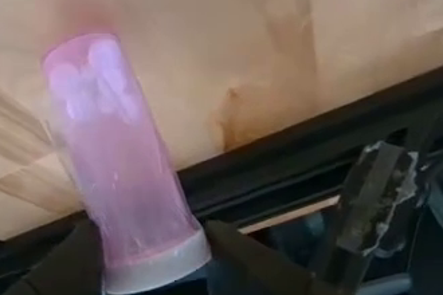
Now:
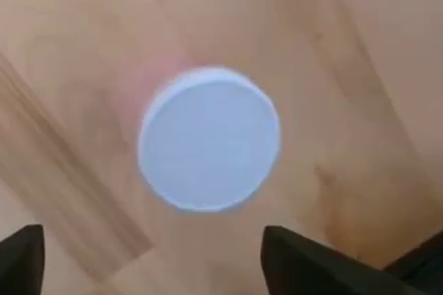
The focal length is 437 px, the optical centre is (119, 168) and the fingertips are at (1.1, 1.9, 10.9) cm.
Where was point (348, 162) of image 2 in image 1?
[255, 83]
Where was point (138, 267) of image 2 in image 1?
[58, 154]
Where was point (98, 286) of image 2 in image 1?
[24, 166]
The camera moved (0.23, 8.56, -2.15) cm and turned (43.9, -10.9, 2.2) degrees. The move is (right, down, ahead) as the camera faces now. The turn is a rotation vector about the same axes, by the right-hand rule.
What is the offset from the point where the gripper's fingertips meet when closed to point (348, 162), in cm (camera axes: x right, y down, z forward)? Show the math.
Same point in image 1: (255, 83)
Lens distortion: small
Corrected for the turn = (255, 83) rotated by (-43.9, 10.9, -2.2) degrees = (394, 452)
Shift in y = 452 - 162 = 290 px
Pixels from centre = 452 - 168 = 284 px
Depth = (focal length * move down - pixels from centre * move ahead) / shift = (437 * 8.56 - 284 * (-2.15)) / 290 = (3740.72 - (-610.6)) / 290 = 4351.32 / 290 = 15.0 cm
Right of the camera = (x - centre x) * depth / focal length = (348 - 119) * 15.0 / 437 = 7.9 cm
Down from the camera = (y - centre y) * depth / focal length = (162 - 168) * 15.0 / 437 = -0.2 cm
From the fingertips = (right, down, depth) - fingertips = (7.9, -0.2, 15.0) - (1.1, 1.9, 10.9) = (6.8, -2.1, 4.1) cm
Between the fingers? no
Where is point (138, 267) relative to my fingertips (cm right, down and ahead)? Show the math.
Same point in image 1: (58, 154)
Lens distortion: small
Corrected for the turn = (58, 154) rotated by (-43.9, 10.9, -2.2) degrees = (148, 563)
Shift in y = 563 - 267 = 296 px
Pixels from centre = 563 - 168 = 395 px
Depth = (focal length * move down - pixels from centre * move ahead) / shift = (437 * 8.56 - 395 * (-2.15)) / 296 = (3740.72 - (-849.25)) / 296 = 4589.97 / 296 = 15.5 cm
Right of the camera = (x - centre x) * depth / focal length = (138 - 119) * 15.5 / 437 = 0.7 cm
Down from the camera = (y - centre y) * depth / focal length = (267 - 168) * 15.5 / 437 = 3.5 cm
From the fingertips = (right, down, depth) - fingertips = (0.7, 3.5, 15.5) - (1.1, 1.9, 10.9) = (-0.4, 1.6, 4.6) cm
Between the fingers? no
